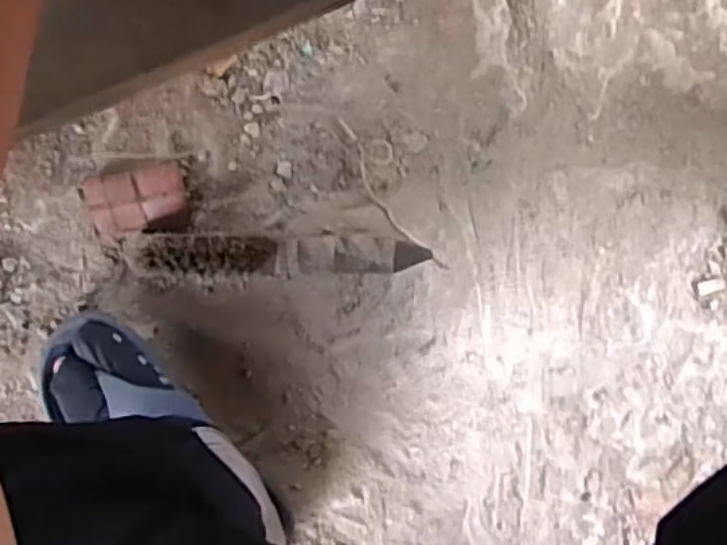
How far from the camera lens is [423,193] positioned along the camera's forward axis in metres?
0.637

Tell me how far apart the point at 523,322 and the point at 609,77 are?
8.30 inches

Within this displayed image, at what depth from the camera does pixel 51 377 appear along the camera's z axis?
23.01 inches

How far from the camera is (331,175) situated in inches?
25.09

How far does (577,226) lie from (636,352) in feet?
0.386

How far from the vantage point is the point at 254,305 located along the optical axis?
634 millimetres

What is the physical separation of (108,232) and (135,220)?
0.026 meters

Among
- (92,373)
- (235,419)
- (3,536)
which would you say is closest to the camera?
(3,536)

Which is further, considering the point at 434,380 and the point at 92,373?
the point at 434,380

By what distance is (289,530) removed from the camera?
0.625 meters

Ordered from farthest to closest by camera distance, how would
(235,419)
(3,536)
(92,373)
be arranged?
(235,419) > (92,373) > (3,536)

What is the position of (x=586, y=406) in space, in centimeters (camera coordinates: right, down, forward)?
(18.6, 11.3, 67.4)

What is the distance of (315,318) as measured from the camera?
63.5cm

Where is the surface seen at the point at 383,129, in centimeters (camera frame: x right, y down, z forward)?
(1.5, -11.7, 62.9)

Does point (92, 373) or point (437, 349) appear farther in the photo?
point (437, 349)

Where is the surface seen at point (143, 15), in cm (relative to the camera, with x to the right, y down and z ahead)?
(-11.0, -12.9, 36.9)

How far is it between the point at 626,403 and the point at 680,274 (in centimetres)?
11.6

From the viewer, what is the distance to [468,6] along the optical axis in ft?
1.990

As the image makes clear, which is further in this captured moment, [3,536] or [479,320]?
[479,320]

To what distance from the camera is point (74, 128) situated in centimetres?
60.2

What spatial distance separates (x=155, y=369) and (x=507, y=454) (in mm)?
308

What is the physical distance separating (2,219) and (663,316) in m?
0.555

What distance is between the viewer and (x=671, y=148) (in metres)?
0.649
